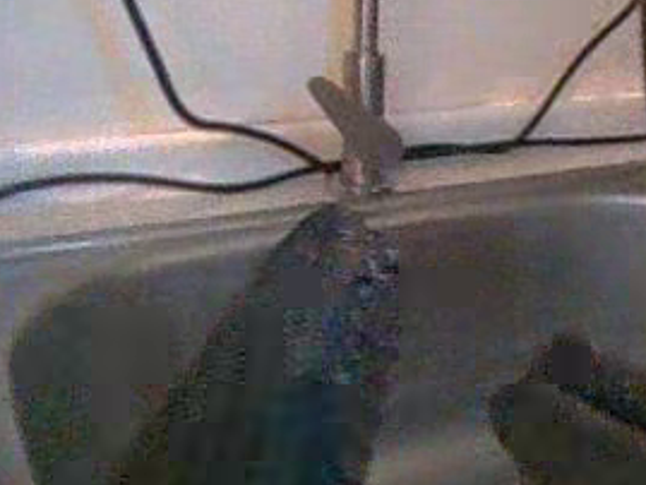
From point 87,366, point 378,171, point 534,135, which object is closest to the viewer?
point 87,366

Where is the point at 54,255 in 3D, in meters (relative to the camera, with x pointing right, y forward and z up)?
(-0.133, 0.523, -0.006)

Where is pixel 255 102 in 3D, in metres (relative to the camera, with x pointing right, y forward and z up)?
(-0.041, 0.634, 0.090)

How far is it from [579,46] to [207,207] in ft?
1.05

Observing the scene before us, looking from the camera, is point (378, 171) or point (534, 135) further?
point (534, 135)

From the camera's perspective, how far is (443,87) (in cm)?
69.1

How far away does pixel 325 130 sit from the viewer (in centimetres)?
64.1

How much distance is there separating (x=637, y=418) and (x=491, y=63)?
22.49 inches

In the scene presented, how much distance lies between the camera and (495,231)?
2.012 ft

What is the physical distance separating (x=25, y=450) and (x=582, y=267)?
15.27 inches

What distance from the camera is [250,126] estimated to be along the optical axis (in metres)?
0.64

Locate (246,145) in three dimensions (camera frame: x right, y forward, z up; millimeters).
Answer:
(-46, 620, 61)

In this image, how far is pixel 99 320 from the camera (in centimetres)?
50.1

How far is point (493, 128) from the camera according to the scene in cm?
70.5

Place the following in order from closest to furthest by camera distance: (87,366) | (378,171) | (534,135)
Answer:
(87,366)
(378,171)
(534,135)

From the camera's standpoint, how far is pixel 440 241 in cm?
60.2

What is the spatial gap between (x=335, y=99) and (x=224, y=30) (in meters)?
0.10

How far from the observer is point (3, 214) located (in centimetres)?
57.3

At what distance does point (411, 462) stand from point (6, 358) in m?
0.28

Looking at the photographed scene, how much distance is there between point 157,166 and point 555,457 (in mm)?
469

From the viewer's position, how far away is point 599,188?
0.64 meters

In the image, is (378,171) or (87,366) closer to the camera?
(87,366)
